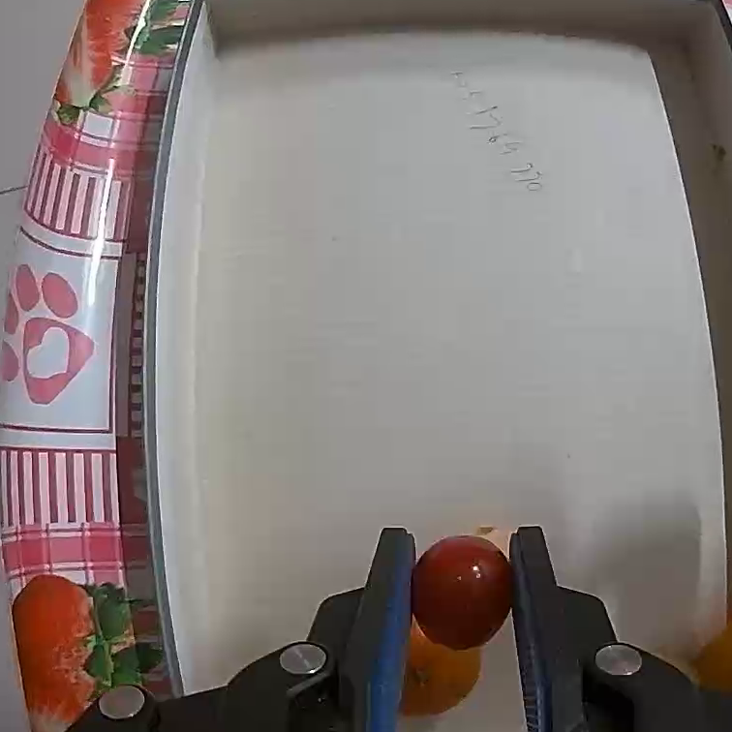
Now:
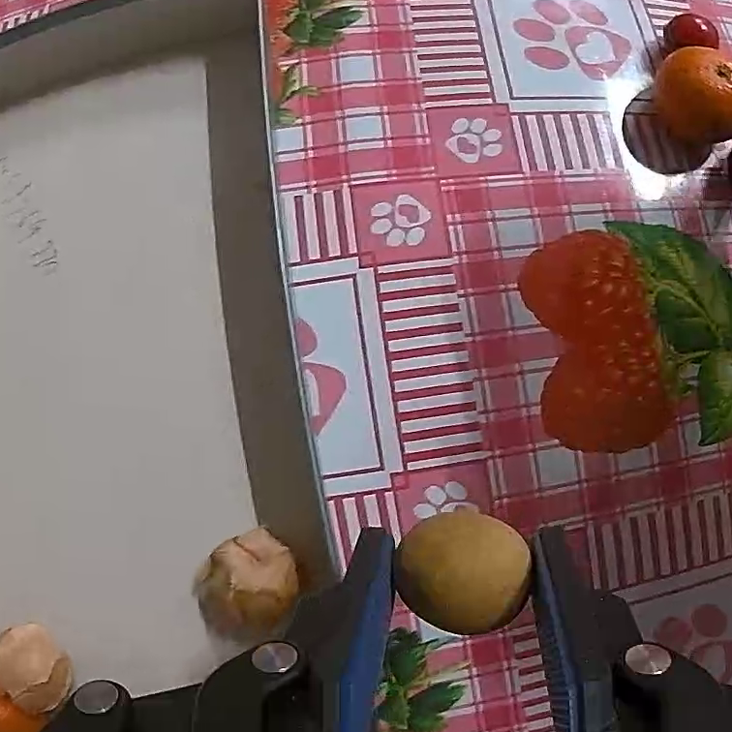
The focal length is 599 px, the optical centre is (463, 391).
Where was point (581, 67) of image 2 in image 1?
out of view
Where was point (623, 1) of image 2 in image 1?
out of view
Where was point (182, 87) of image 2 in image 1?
[631, 70]
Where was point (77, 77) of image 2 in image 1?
[526, 28]
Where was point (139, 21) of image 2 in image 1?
[606, 2]
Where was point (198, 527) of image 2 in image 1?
[674, 440]
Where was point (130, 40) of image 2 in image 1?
[588, 14]
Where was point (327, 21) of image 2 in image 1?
hidden
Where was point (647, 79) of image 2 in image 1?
out of view
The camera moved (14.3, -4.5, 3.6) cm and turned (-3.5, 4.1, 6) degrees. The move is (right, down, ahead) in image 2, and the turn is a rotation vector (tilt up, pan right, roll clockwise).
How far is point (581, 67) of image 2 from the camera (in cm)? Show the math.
In image 1: out of view, so can't triangulate
Depth by eye ~ 20.8 cm
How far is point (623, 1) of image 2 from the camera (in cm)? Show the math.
In image 1: out of view, so can't triangulate
Depth by eye ~ 21.5 cm
